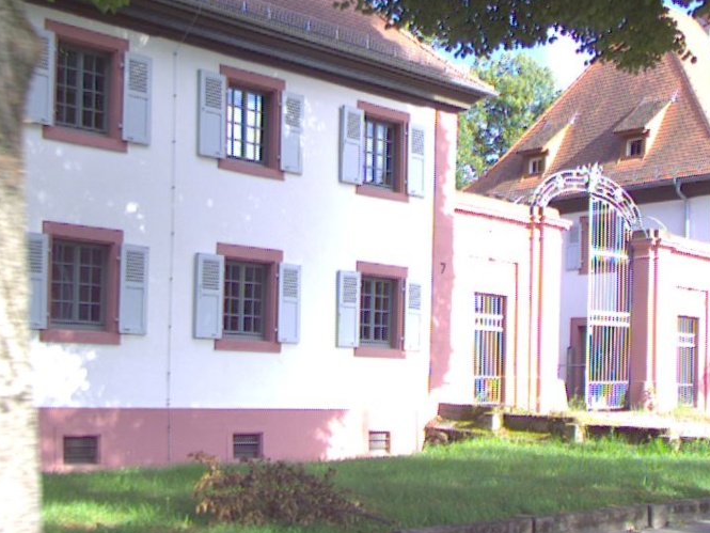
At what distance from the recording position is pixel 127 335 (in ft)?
54.0

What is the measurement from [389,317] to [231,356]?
425 cm

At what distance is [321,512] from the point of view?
8.81 meters

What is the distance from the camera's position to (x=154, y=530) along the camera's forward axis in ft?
24.9

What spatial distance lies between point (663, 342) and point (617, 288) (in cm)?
542

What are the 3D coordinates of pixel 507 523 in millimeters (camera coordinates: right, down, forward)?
(1246, 2028, 8605)

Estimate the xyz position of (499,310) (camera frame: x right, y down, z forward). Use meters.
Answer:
(3.18, 0.96, 23.78)

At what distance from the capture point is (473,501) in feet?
31.4

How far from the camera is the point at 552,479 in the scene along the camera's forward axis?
1164 cm

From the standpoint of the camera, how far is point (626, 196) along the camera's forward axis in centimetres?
3229

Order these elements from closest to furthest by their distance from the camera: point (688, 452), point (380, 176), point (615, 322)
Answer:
point (688, 452) < point (380, 176) < point (615, 322)

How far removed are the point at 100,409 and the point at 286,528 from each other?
8.46 m

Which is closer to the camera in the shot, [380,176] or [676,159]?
[380,176]

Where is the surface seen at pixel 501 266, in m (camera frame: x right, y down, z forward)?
(3.16, 0.04, 23.45)

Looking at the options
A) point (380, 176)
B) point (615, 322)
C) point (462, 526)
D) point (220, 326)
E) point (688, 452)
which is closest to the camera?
point (462, 526)

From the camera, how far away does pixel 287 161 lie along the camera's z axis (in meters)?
18.9

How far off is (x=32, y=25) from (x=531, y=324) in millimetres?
22284

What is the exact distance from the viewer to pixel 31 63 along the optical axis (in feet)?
7.72

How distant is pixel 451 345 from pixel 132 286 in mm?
7471

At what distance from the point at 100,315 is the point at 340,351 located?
4932mm

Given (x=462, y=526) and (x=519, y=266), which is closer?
(x=462, y=526)

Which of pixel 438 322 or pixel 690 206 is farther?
pixel 690 206

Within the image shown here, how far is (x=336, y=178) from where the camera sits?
19.7 metres
